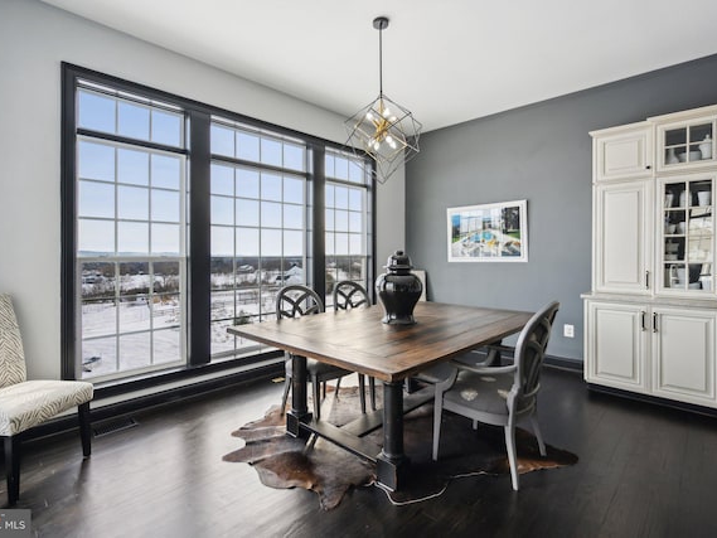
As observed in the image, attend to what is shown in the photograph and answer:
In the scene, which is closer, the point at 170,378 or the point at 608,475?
the point at 608,475

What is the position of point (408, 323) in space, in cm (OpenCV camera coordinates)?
(35, 38, 259)

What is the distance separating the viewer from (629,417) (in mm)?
2952

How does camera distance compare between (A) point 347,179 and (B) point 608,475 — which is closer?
(B) point 608,475

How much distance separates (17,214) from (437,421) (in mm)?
3040

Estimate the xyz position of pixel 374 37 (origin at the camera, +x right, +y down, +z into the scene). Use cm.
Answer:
(13, -185, 296)

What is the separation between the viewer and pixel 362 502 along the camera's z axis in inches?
74.3

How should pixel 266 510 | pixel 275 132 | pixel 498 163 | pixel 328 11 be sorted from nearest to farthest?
pixel 266 510 < pixel 328 11 < pixel 275 132 < pixel 498 163

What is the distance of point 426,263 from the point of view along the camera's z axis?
212 inches

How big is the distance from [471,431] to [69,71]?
384 centimetres

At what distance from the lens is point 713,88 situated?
3.35m

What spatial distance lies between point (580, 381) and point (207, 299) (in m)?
3.74

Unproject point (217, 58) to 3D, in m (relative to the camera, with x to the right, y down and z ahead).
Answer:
(-1.26, -1.88, 3.25)

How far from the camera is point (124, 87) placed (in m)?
2.82

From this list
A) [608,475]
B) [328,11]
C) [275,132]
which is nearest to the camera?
[608,475]

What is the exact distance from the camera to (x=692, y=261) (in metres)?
3.13

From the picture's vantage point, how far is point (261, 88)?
378cm

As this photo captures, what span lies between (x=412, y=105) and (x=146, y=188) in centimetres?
301

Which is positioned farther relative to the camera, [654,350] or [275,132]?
[275,132]

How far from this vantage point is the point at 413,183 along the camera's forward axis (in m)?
5.50

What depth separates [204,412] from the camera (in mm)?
2942

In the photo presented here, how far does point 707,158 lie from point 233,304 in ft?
14.1

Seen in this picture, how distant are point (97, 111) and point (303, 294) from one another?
214cm
